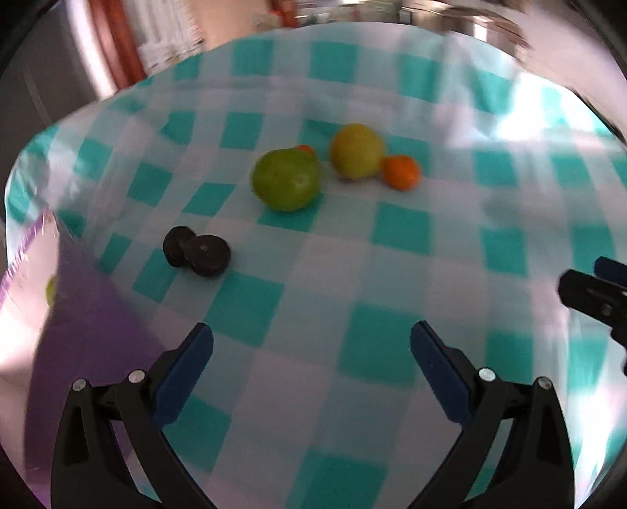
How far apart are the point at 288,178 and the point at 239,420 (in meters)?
0.19

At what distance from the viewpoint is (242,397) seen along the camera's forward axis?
143mm

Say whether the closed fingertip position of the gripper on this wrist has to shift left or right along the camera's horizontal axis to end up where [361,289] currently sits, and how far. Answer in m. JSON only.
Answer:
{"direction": "right", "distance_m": 0.037}

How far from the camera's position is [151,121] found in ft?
0.87

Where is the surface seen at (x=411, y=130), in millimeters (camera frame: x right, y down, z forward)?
(121, -157, 252)

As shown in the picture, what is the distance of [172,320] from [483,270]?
10.89 inches

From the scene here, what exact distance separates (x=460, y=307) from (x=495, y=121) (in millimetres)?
237

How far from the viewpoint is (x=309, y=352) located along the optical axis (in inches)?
6.23

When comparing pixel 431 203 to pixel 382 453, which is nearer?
pixel 382 453

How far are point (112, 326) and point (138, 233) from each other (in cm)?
12.8

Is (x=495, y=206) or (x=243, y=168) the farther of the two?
(x=243, y=168)

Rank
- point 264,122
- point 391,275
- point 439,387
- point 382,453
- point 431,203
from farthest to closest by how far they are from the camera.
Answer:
point 264,122 → point 431,203 → point 391,275 → point 382,453 → point 439,387

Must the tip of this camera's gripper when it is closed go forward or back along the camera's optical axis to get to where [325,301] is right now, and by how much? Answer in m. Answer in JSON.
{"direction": "forward", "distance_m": 0.048}

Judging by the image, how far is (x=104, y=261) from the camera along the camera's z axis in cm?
23.7

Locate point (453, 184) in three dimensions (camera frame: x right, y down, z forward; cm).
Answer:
(16.0, -8.4, 23.3)

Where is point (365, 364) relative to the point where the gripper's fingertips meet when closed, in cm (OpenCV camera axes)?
(3.5, 3.7, 1.9)

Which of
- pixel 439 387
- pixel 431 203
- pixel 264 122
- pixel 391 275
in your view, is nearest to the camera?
pixel 439 387

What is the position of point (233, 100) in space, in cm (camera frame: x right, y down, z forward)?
(-10.9, -21.7, 26.9)

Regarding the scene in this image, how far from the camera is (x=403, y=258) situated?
19.2 centimetres

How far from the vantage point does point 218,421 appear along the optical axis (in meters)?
0.13

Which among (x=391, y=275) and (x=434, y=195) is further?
(x=434, y=195)

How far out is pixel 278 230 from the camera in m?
0.22

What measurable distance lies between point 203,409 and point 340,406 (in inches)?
3.91

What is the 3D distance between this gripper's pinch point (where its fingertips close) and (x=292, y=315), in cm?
4.8

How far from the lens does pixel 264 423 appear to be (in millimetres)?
132

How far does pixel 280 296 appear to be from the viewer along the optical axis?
18.5cm

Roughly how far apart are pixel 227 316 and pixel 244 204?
0.415 feet
